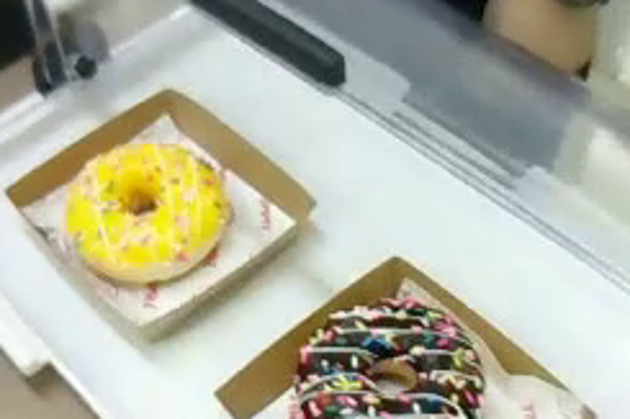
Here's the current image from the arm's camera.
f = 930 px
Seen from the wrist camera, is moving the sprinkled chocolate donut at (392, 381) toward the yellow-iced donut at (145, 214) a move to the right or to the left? left
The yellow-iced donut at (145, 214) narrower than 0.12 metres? yes
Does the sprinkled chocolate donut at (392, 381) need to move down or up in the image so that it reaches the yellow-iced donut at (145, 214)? up
